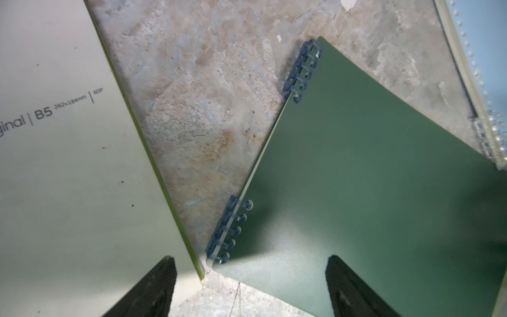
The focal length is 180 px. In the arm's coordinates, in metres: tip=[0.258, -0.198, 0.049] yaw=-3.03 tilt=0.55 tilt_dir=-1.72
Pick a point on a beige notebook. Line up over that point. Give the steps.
Beige notebook: pixel (90, 225)
Going straight down, the gripper lands at: (242, 235)
Gap right in the picture ≈ -0.103 m
Gap up in the picture ≈ 0.013 m
Picture right, in the arm's axes = (cos(yaw), sin(yaw)) = (cos(-3.03), sin(-3.03)) = (-0.994, -0.111)
Picture up, in the arm's axes = (-sin(yaw), cos(yaw)) = (0.111, -0.994)
Move = gap right × picture right + gap up × picture up = -0.103 × (-0.994, -0.111) + 0.013 × (0.111, -0.994) = (0.104, -0.001) m
Goal = tip + move = (0.258, -0.198) + (0.104, -0.001) = (0.362, -0.199) m
Distance to move = √(0.104² + (-0.001)²) = 0.104 m
Already lined up (within 0.02 m)? 0.104 ≥ 0.02, so no
